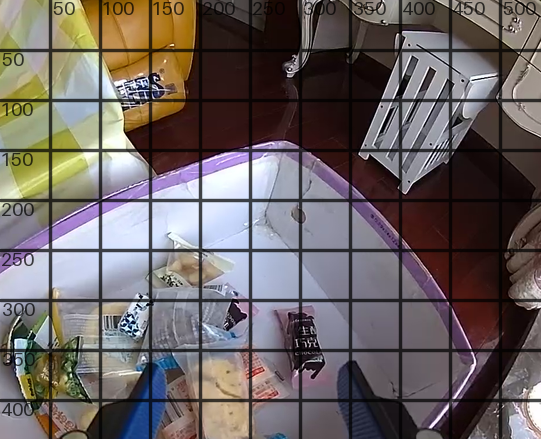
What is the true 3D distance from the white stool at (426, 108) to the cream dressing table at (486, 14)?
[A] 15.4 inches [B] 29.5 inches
[A]
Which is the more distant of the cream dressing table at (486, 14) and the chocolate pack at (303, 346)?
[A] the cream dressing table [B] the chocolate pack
[A]
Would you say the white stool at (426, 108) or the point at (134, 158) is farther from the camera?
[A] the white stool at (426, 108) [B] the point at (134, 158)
[A]
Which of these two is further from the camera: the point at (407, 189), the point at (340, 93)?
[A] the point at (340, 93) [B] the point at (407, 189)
[A]
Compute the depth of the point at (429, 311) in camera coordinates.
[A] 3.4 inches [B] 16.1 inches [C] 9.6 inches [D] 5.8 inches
[C]
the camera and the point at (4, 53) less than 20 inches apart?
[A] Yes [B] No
[A]
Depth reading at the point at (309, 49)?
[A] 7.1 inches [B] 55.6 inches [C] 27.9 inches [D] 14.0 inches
[B]
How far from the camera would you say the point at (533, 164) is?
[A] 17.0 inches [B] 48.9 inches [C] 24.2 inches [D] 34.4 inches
[B]
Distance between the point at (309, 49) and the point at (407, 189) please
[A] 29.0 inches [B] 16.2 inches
[A]
